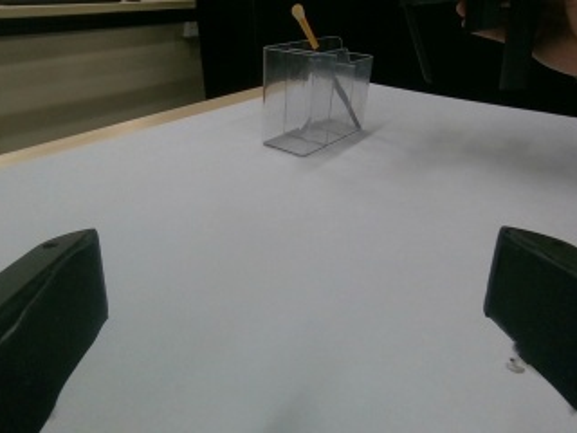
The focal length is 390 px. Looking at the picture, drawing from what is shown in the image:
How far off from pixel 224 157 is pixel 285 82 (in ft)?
0.31

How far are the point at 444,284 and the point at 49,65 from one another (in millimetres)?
1548

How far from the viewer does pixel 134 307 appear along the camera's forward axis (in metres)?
0.21

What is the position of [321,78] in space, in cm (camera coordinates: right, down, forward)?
(3.1, -13.2, 37.7)

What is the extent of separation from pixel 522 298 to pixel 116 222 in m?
0.27

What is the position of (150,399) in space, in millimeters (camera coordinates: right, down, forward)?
(-61, 81, 168)

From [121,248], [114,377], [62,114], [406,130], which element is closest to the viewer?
[114,377]

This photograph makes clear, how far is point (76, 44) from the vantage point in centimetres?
137.5

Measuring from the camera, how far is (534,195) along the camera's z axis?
36.3cm

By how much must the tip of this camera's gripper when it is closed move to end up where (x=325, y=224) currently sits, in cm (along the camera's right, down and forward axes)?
(2.7, -0.1, 18.7)

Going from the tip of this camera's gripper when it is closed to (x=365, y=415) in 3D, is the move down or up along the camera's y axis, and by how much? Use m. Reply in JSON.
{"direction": "down", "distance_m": 0.079}

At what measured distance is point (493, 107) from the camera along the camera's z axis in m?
0.60

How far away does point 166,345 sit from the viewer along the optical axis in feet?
0.64

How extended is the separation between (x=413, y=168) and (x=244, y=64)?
3.782 ft

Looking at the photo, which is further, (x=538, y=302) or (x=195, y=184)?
(x=195, y=184)

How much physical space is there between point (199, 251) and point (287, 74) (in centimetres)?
20.9

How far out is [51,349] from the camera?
6.6 centimetres

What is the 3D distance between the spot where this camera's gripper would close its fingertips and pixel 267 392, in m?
0.10

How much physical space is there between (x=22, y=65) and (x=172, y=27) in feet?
2.18

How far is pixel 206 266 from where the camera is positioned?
0.817 ft

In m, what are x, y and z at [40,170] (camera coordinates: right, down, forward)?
(-0.232, -0.043, 0.346)

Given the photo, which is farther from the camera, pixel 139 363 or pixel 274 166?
pixel 274 166

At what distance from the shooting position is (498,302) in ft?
0.31

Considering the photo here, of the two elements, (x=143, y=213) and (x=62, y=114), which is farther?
(x=62, y=114)

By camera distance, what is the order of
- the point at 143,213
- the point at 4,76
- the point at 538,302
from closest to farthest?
1. the point at 538,302
2. the point at 143,213
3. the point at 4,76

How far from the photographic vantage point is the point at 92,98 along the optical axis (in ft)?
4.92

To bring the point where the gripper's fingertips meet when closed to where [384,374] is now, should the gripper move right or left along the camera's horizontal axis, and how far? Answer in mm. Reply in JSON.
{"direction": "right", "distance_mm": 45}
